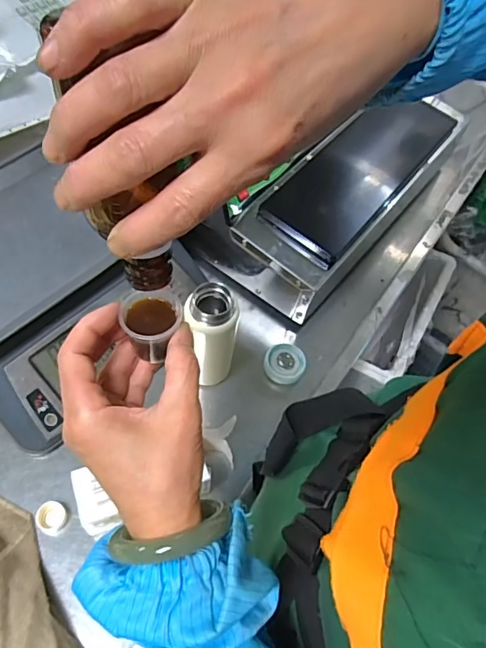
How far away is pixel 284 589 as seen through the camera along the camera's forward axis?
1.162 feet

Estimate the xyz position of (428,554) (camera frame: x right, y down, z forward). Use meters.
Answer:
(0.077, 0.097, 0.208)

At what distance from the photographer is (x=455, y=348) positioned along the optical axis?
1.122 feet

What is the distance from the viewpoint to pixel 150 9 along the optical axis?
0.157 meters

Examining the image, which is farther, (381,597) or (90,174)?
(381,597)

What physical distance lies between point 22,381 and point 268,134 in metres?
0.478

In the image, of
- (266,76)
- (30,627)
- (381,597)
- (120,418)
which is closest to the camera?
(266,76)

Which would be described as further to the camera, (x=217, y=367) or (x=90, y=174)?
(x=217, y=367)

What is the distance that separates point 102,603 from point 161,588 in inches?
1.41

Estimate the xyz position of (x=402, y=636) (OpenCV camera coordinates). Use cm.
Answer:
(6.5, 12.9, 20.1)

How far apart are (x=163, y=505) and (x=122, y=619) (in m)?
0.061

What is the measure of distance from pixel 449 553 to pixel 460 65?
0.210m

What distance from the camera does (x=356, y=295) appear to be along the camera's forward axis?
75.1cm

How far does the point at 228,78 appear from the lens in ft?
0.551

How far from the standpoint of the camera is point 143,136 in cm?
17.4

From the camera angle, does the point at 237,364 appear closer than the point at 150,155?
No

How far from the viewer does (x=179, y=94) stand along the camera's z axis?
172 mm

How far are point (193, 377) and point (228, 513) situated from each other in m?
0.084

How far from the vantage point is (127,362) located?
1.042 ft

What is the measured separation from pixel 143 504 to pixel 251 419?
0.371 m

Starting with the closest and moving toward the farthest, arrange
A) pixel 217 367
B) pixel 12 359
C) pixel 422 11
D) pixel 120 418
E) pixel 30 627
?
pixel 422 11 → pixel 120 418 → pixel 30 627 → pixel 12 359 → pixel 217 367

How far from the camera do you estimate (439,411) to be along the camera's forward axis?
0.271m

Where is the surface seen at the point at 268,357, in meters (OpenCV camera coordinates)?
(0.032, 0.046, 0.652)
